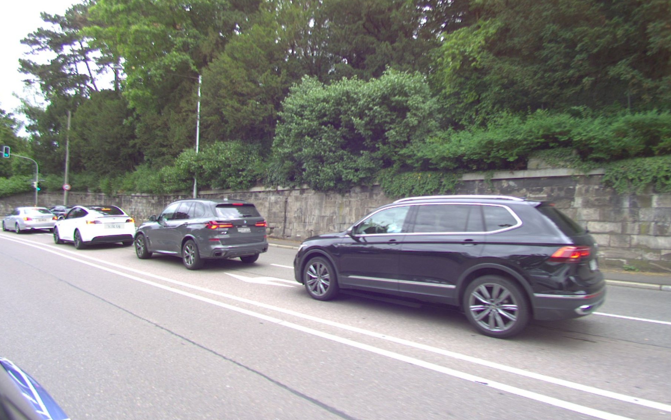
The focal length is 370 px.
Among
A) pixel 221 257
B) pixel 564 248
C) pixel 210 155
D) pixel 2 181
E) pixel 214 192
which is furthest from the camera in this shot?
pixel 2 181

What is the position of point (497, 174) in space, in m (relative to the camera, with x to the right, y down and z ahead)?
(4.66, -1.01, 10.78)

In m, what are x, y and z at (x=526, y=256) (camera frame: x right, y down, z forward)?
(2.13, 0.50, 4.21)

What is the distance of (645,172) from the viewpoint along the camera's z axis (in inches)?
341

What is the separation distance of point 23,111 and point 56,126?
774 inches

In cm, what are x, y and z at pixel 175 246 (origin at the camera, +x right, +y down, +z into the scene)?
(-414, 91, 954)

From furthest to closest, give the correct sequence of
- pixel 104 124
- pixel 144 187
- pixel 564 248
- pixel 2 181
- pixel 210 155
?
1. pixel 2 181
2. pixel 104 124
3. pixel 144 187
4. pixel 210 155
5. pixel 564 248

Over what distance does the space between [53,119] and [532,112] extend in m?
44.7

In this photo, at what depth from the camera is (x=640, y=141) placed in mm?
8679

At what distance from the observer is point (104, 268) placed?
9679 mm

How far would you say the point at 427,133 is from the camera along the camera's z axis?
493 inches

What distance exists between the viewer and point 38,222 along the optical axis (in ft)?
66.9

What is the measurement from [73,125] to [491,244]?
43618 millimetres

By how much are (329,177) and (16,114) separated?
5872 cm

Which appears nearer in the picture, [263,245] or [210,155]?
[263,245]

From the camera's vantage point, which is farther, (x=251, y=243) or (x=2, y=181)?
(x=2, y=181)

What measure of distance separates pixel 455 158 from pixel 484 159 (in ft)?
2.73

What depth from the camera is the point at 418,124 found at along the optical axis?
1219 cm

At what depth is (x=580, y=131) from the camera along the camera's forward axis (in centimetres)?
930

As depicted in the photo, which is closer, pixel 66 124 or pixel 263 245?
pixel 263 245

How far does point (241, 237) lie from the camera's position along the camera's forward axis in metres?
9.14

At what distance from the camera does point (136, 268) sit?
9.70m

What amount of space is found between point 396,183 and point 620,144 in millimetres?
6023
